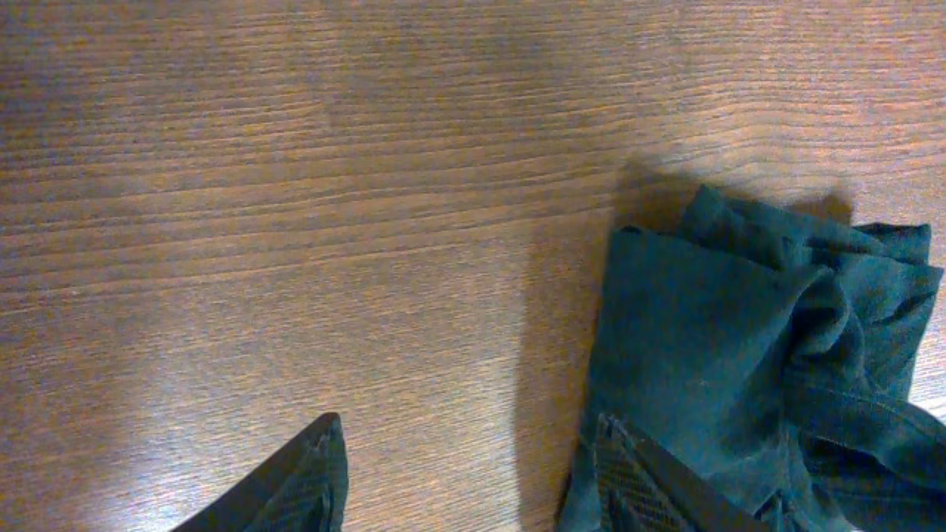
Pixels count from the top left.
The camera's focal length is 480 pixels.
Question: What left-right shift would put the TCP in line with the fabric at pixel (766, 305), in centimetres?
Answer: 10.9 to the right

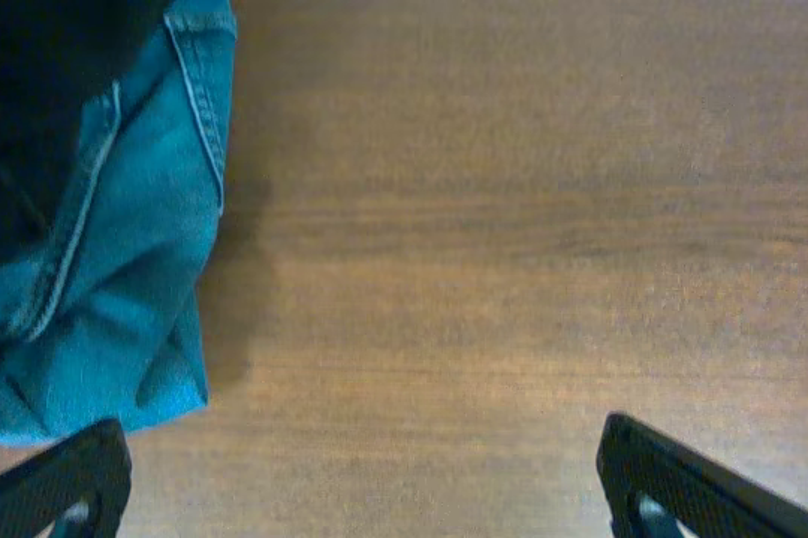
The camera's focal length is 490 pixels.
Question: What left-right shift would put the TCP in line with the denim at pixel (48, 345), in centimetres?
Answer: 12.5 to the left

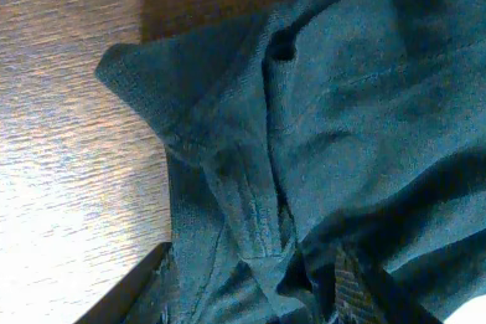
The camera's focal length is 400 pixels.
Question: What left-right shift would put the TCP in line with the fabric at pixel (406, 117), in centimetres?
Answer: 5.2 to the right

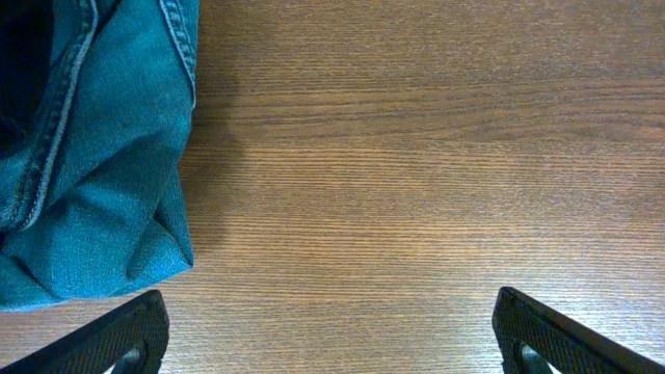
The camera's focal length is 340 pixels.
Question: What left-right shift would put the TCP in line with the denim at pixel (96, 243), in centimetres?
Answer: 10.8 to the left

